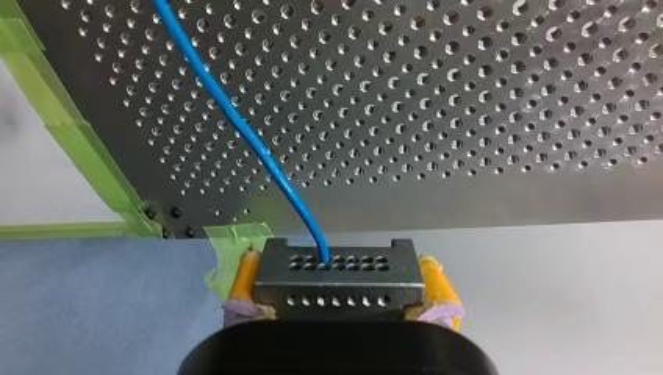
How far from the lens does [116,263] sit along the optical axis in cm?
64.1

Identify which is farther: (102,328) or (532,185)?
(102,328)

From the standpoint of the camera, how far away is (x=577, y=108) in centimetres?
32.9

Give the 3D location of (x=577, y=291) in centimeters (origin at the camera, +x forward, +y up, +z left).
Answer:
(78.3, -15.0, -40.4)

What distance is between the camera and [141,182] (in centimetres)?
44.2

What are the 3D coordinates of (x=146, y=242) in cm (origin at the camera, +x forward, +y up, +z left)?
(63.1, -5.7, 25.0)

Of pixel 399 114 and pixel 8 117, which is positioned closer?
pixel 399 114

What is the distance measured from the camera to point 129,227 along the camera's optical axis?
50.7 cm

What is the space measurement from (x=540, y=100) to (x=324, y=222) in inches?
8.45

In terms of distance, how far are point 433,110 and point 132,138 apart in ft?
0.826

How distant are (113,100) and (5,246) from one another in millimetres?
399

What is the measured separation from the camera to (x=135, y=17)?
1.050 ft

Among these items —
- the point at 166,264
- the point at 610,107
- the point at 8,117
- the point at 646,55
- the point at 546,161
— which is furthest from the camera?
the point at 166,264

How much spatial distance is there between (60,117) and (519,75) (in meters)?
0.362

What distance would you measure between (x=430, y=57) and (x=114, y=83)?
23.9 cm

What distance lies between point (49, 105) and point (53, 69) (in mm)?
41

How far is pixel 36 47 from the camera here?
0.349m

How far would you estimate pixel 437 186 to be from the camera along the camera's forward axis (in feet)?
1.294

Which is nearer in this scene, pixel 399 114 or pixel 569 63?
pixel 569 63

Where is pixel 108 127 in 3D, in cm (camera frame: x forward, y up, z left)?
(39.7, 6.2, 18.9)

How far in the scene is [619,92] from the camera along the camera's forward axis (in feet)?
1.021

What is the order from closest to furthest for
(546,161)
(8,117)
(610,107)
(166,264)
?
(610,107)
(546,161)
(8,117)
(166,264)

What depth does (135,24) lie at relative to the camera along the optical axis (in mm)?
323
